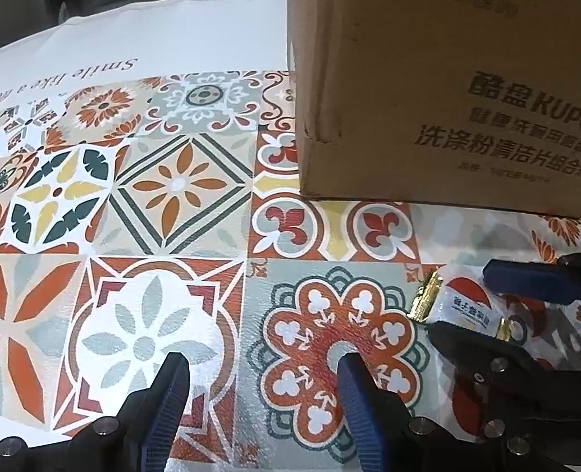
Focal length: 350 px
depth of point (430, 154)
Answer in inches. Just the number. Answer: 6
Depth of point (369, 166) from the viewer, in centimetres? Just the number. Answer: 17
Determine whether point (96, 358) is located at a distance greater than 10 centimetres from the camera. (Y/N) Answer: Y
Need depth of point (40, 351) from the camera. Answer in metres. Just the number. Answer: 0.14
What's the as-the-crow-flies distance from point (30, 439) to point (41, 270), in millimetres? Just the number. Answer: 97
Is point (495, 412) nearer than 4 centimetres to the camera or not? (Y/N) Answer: N
